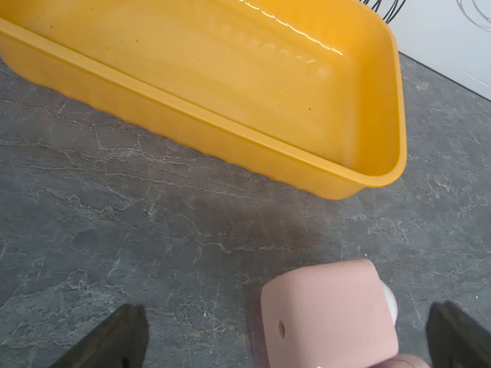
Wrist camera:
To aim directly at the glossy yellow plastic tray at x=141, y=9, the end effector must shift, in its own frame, up.
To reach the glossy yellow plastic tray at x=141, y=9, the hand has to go left.
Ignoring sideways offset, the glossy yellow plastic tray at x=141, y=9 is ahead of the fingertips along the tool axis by 0.281 m.
